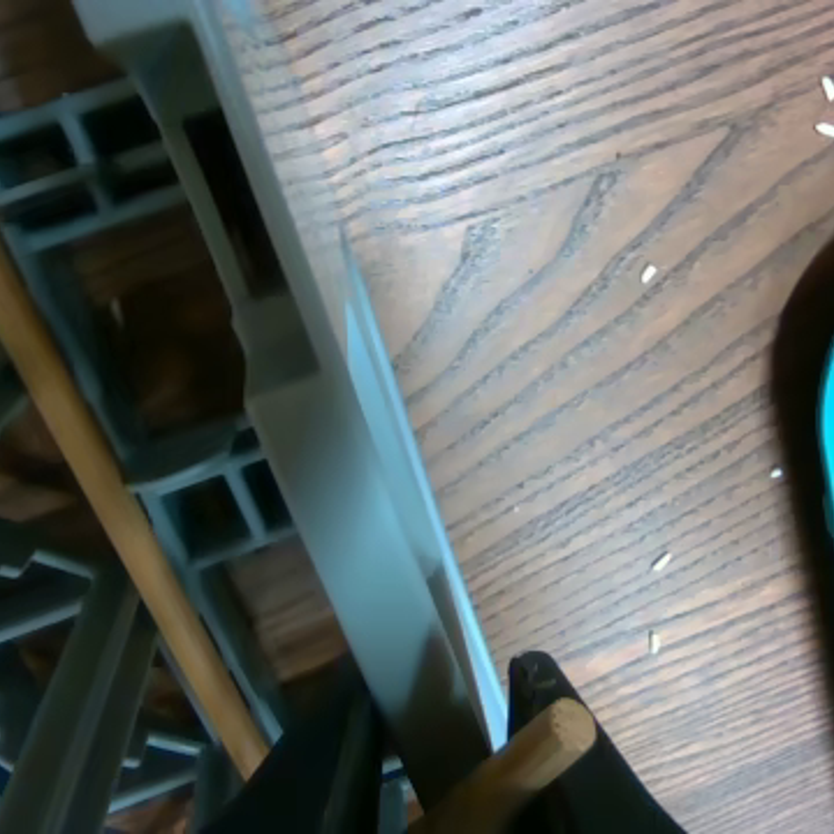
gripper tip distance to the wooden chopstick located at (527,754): 28 mm
